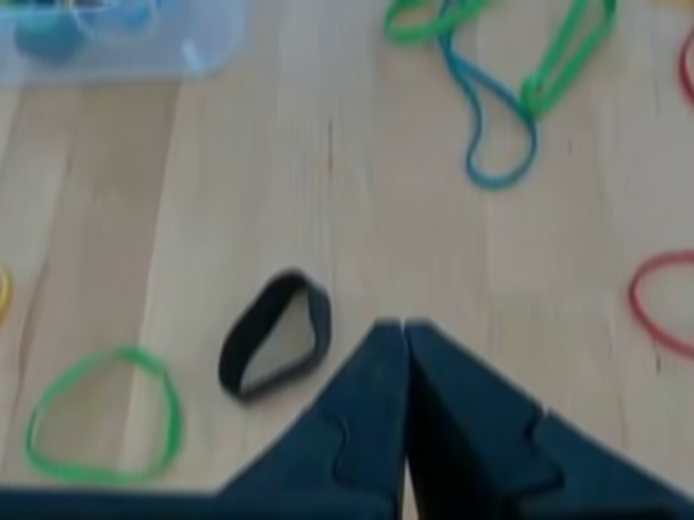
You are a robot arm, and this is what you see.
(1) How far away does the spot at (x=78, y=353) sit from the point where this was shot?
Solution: about 273 millimeters
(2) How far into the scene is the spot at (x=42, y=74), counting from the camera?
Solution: about 320 millimeters
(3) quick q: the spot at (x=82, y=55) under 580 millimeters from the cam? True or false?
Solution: true
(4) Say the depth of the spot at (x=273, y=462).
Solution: about 63 millimeters
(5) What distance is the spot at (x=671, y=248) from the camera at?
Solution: about 270 millimeters
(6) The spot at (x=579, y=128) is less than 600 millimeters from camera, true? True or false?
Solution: true
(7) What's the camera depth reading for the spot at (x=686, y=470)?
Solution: about 241 millimeters
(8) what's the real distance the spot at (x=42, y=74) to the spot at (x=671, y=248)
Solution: about 292 millimeters
